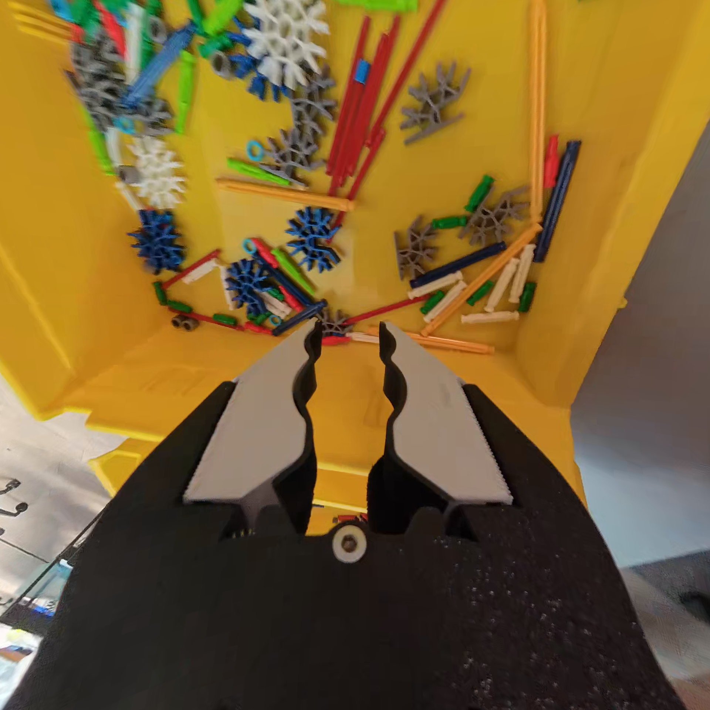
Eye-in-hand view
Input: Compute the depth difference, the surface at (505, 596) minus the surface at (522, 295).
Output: -12.9 centimetres
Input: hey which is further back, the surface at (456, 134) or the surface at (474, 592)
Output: the surface at (456, 134)
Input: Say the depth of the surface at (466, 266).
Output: 17.1 centimetres
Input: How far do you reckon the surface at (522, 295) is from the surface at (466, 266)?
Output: 3.8 centimetres
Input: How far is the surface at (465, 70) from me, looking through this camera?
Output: 13.4 centimetres
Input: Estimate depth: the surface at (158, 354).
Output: 21.0 centimetres
